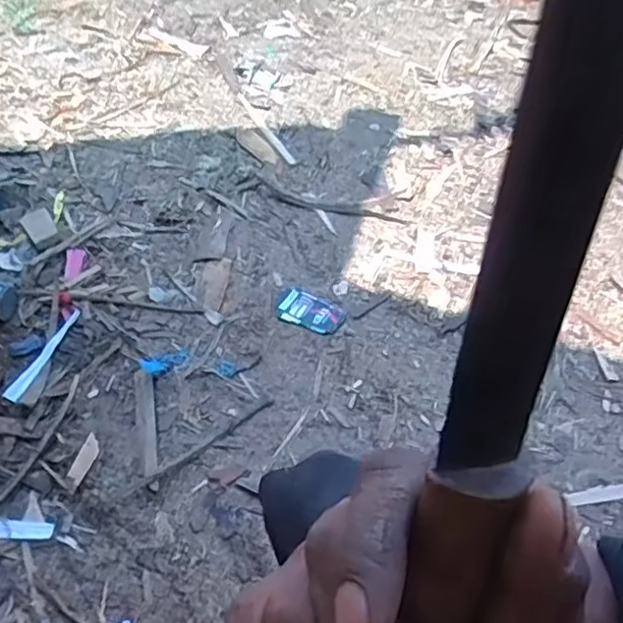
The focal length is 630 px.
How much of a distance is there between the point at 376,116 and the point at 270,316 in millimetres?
680

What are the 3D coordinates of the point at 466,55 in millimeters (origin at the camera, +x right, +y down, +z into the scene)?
(403, -667, 1648)

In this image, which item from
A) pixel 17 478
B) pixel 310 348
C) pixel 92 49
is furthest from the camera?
pixel 92 49

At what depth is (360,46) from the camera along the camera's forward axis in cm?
167.8

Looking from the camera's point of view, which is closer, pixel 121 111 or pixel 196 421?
pixel 196 421

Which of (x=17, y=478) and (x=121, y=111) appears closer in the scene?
(x=17, y=478)

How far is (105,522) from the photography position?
0.816 m

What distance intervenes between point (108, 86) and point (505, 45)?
1019 mm

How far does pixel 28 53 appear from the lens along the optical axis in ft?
5.486

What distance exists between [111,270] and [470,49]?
113.5 centimetres

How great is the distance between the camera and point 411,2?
188.3cm

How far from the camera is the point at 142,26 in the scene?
5.910 feet

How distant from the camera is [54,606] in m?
0.751

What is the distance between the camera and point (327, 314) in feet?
3.449

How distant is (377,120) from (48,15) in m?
1.049

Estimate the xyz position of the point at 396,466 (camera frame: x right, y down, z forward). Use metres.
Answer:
(0.022, 0.039, 0.161)

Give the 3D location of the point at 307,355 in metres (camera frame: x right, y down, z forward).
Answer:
(-0.007, 0.069, 1.004)

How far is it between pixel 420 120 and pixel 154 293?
0.770 m

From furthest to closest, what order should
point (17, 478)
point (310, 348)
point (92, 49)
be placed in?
point (92, 49), point (310, 348), point (17, 478)

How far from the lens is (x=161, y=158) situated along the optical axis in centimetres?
132.3

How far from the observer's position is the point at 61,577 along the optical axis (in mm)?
775

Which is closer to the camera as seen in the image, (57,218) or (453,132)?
(57,218)

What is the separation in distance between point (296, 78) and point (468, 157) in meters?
0.496
